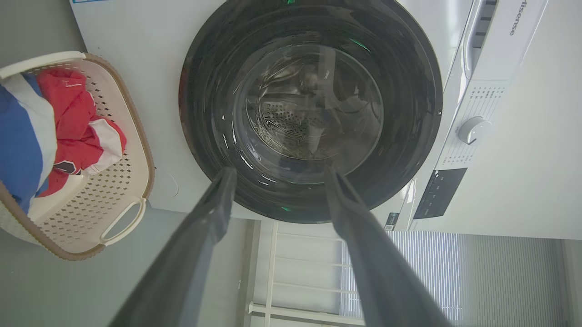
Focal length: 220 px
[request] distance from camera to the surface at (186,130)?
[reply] ~454 mm
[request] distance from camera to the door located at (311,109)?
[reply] ~496 mm
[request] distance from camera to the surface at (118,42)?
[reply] ~423 mm
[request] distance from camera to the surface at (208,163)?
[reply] ~484 mm
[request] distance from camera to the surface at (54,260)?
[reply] ~418 mm
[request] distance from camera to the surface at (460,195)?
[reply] ~547 mm
